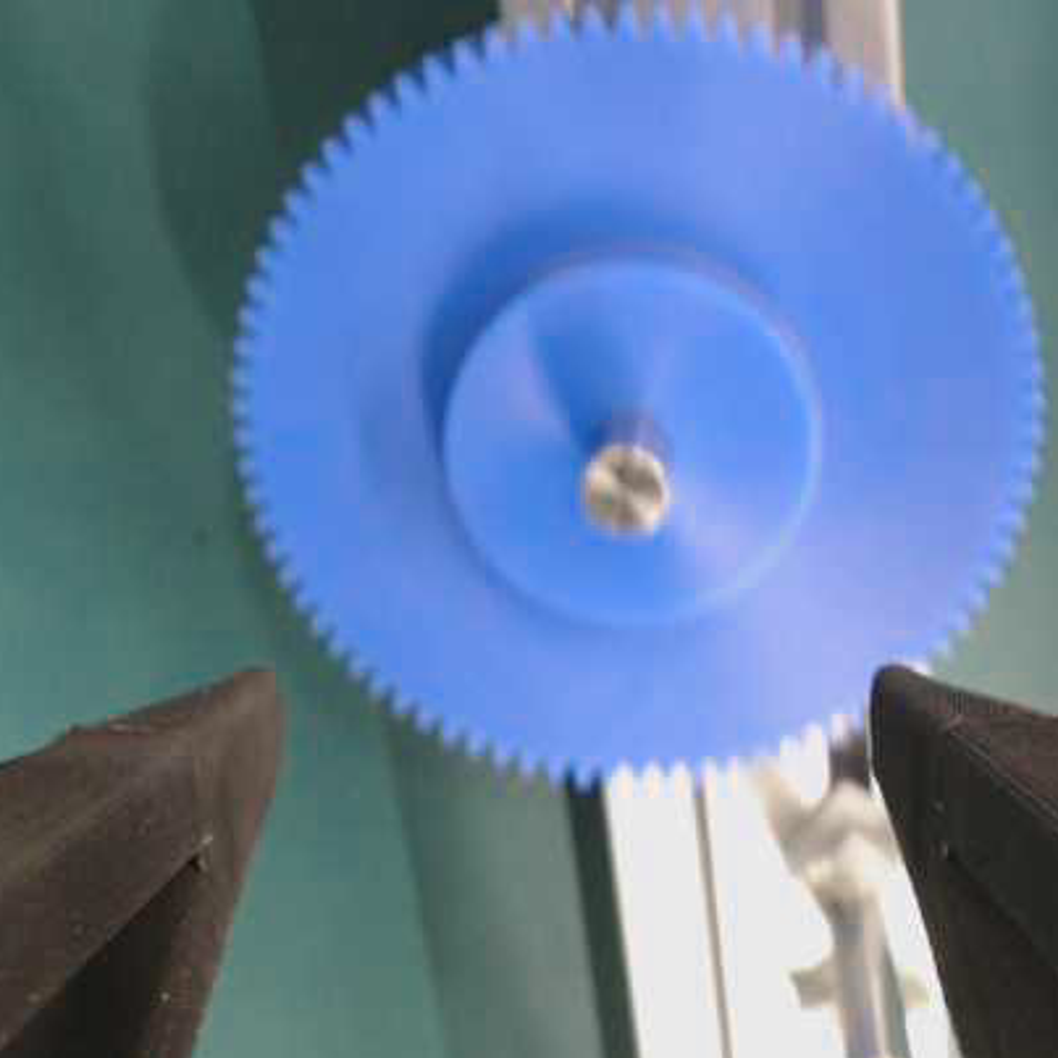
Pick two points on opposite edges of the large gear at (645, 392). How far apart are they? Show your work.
True size ~ 12.2 cm
Endpoints: (241, 447), (1034, 340)
Size in pixels = sqrt((1034 - 241)**2 + (447 - 340)**2) = 800 px
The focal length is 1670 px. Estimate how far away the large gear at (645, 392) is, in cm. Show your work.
Depth = focal length * true size / size in pixels = 1670 * 12.2 / 800 = 25.5 cm
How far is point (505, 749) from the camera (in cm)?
27.1
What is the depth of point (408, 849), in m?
0.343
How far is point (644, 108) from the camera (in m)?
0.233
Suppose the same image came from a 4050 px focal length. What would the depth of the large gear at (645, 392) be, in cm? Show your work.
Depth = focal length * true size / size in pixels = 4050 * 12.2 / 800 = 61.8 cm
